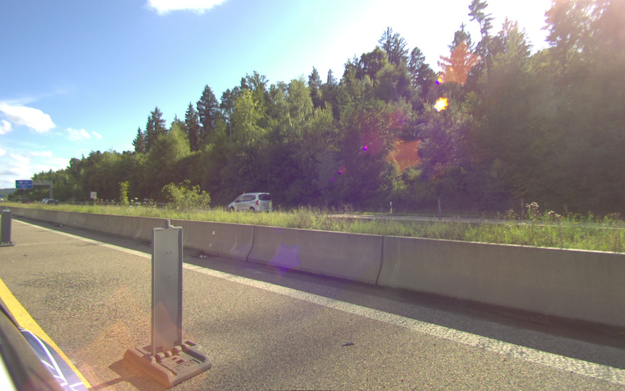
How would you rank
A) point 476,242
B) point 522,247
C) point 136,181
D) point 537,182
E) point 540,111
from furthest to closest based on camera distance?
point 136,181 > point 540,111 > point 537,182 > point 476,242 > point 522,247

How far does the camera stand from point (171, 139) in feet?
192

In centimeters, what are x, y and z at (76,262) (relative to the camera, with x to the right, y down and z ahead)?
(-551, 159, 776)

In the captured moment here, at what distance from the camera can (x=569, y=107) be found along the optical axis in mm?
22858

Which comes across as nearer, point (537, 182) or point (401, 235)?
point (401, 235)

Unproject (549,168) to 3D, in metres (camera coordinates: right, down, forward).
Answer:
(16.54, -1.74, 22.17)

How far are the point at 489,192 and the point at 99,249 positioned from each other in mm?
23845

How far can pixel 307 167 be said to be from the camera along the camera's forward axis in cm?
3888

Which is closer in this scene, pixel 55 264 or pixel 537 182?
pixel 55 264

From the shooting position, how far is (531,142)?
23.2 meters

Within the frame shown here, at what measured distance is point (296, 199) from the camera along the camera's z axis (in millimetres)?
35477

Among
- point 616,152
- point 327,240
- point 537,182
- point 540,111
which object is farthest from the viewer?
point 540,111

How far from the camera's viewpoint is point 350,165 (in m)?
31.9

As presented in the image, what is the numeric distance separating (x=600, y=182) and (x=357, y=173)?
1835 centimetres

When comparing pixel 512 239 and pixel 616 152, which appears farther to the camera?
pixel 616 152

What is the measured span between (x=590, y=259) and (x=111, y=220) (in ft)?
52.8

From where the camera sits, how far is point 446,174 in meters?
28.0

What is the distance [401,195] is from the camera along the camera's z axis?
2829 centimetres

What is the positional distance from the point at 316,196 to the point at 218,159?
20570 mm

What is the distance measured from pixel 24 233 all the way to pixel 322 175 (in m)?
25.5

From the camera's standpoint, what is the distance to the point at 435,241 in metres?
4.93

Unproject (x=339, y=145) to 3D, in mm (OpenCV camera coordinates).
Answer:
(3271, -4907, 33679)

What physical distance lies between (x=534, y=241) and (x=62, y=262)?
971 centimetres
